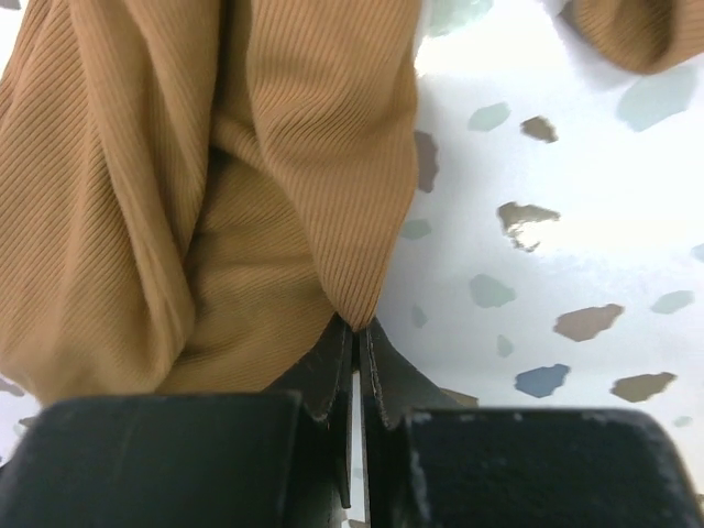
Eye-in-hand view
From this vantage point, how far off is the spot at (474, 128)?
0.13 m

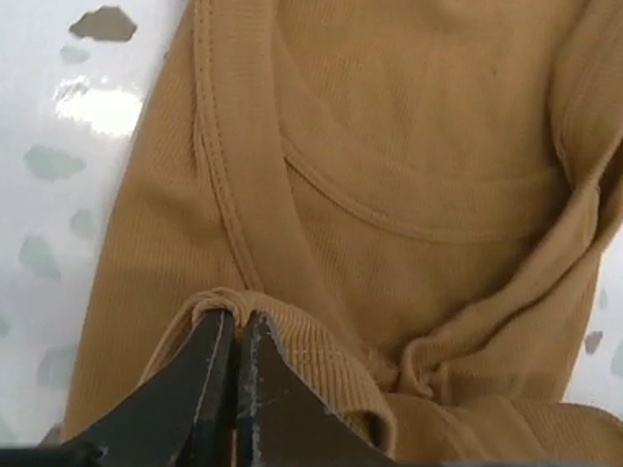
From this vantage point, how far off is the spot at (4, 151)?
0.18 m

